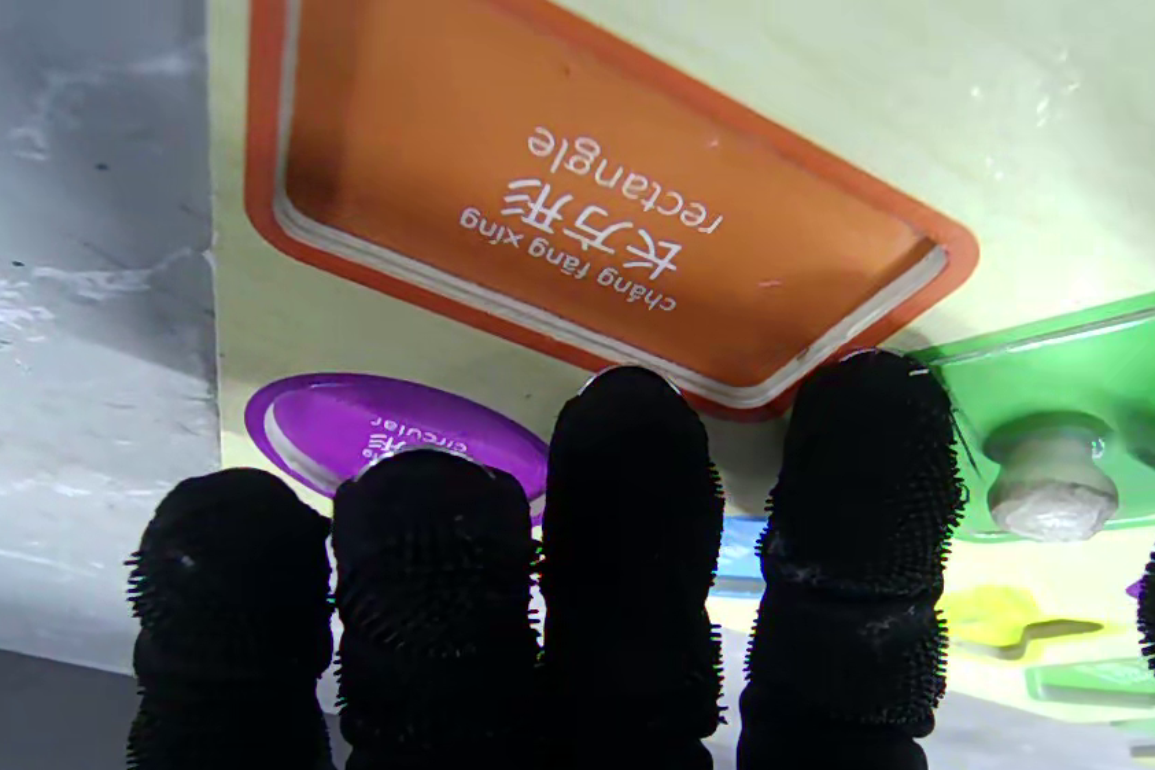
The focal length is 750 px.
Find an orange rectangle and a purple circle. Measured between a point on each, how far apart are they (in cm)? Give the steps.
Orange rectangle: at (502, 168), depth: about 6.8 cm
Purple circle: at (325, 419), depth: about 10.9 cm
Offset across the image: about 3.7 cm
Depth offset = 10.9 - 6.8 = 4.1 cm
Distance = sqrt(offset across the image^2 + depth offset^2) = sqrt(3.7^2 + 4.1^2) = 5.5 cm
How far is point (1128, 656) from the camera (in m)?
0.161
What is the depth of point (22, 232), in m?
0.087
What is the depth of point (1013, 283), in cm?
7.0
